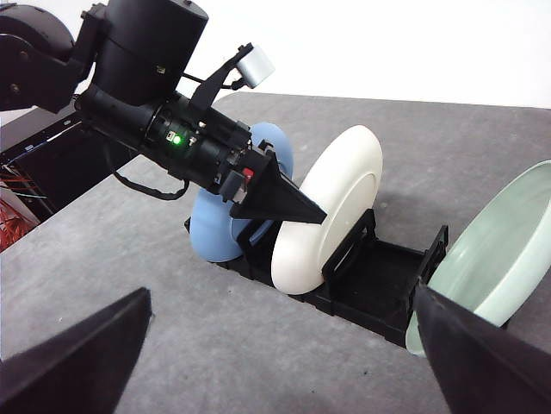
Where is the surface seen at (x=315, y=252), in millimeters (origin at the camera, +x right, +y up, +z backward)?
(31, -44, -371)

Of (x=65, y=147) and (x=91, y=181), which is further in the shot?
(x=91, y=181)

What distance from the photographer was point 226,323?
0.49m

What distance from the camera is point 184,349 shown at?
47.5 cm

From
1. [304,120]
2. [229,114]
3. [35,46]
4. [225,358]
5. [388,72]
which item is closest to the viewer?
[35,46]

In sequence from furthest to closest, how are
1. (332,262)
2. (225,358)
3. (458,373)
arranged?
(225,358), (332,262), (458,373)

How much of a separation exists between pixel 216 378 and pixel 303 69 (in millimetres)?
699

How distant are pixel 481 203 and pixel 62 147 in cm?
156.9

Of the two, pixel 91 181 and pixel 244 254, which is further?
pixel 91 181

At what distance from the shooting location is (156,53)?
28.2cm

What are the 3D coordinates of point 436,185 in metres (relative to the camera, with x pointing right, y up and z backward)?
(0.223, 0.030, -0.569)

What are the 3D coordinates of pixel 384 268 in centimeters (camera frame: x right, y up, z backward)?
(12.3, -7.6, -47.4)

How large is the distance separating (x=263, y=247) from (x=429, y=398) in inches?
10.70

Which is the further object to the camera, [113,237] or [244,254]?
[113,237]

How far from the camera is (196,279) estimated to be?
22.30 inches

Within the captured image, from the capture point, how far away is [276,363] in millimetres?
427

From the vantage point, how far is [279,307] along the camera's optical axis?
484 mm

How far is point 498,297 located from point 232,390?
288mm

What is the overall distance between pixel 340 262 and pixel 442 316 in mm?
348

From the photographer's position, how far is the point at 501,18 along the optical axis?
0.59 m

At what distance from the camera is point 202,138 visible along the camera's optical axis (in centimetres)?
32.3

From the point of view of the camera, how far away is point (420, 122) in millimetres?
706

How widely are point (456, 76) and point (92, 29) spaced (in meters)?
0.62
